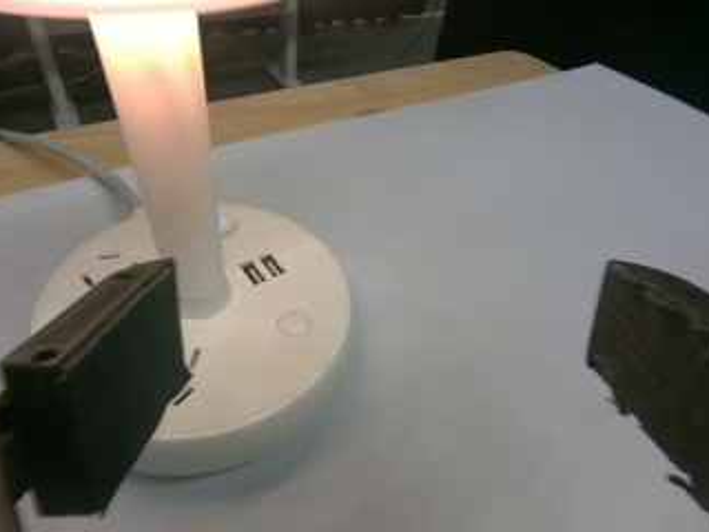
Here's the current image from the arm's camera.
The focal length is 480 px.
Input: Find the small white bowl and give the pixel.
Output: Not in the image
Input: Checking: how far is the lit stem at 160,145 from my camera right now in cm?
Output: About 12 cm
